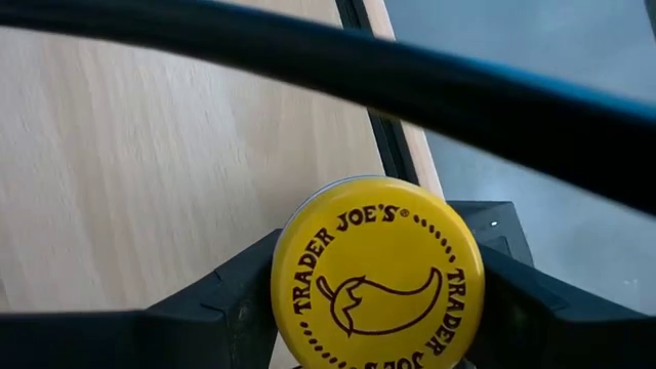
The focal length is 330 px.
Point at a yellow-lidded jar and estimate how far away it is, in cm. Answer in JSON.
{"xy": [379, 278], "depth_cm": 6.9}
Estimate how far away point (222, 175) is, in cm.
17.4
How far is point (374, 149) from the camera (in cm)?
18.7
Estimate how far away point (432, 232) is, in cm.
7.0
